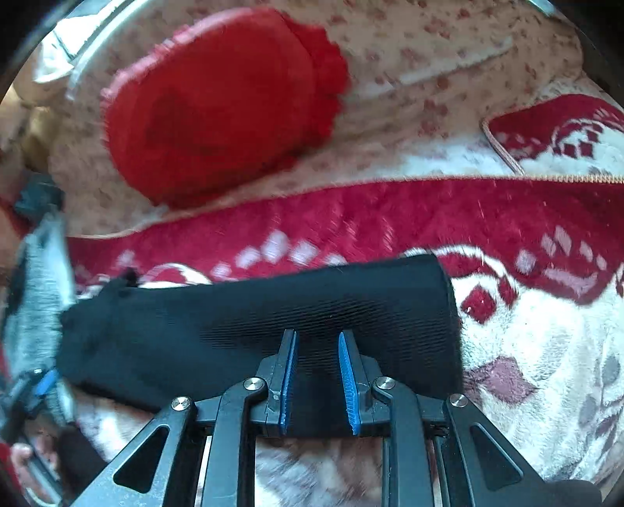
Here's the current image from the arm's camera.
camera proximity the spot at (463, 199) vs the spot at (340, 289): The spot at (340, 289)
distance from camera to the spot at (228, 366): 14.5 centimeters
camera-to-spot at (256, 76) distance: 21.1 centimeters
the spot at (389, 278) observed depth: 13.9 centimeters
the spot at (458, 124) camera distance: 28.0 centimeters
straight-line distance the spot at (410, 211) to the spot at (463, 199): 5.2 centimeters
